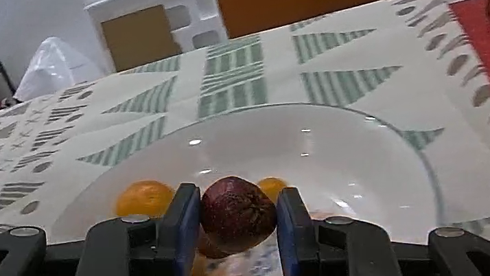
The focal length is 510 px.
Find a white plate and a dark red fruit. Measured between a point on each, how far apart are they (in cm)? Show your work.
White plate: at (347, 161), depth: about 26.5 cm
Dark red fruit: at (236, 211), depth: about 13.0 cm
Gap across the image: about 5.8 cm
Depth gap = 26.5 - 13.0 = 13.5 cm
Total distance = sqrt(gap across the image^2 + depth gap^2) = sqrt(5.8^2 + 13.5^2) = 14.7 cm
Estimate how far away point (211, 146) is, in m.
0.312
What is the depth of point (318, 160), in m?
0.279
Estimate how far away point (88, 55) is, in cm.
186.1
